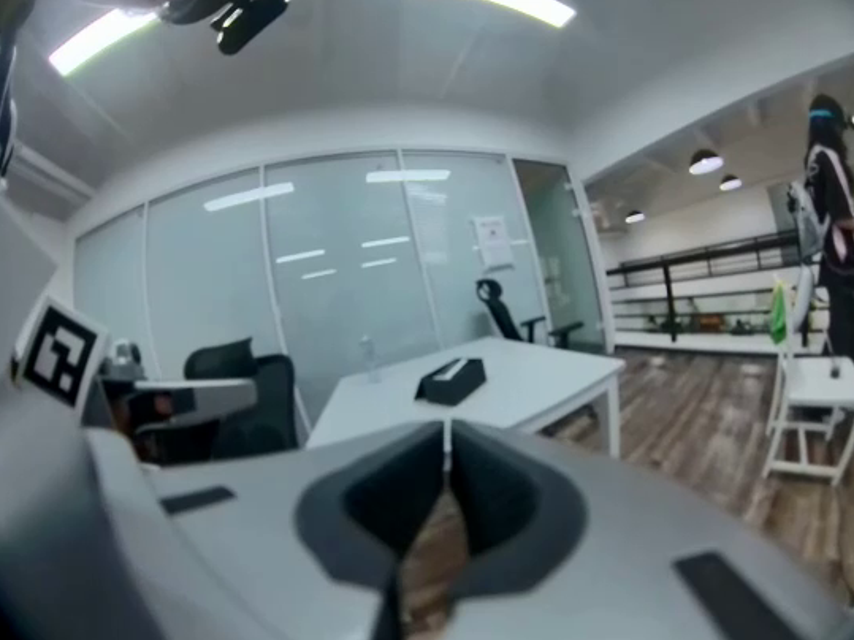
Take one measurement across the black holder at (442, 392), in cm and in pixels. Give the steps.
Physical size ≈ 22.6 cm
Edge pixels: (425, 399), (482, 365)
Size in pixels = √((482 - 425)² + (399 - 365)²) = 66 px
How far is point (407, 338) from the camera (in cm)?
173.7
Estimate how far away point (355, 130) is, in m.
1.680
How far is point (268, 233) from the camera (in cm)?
144.4
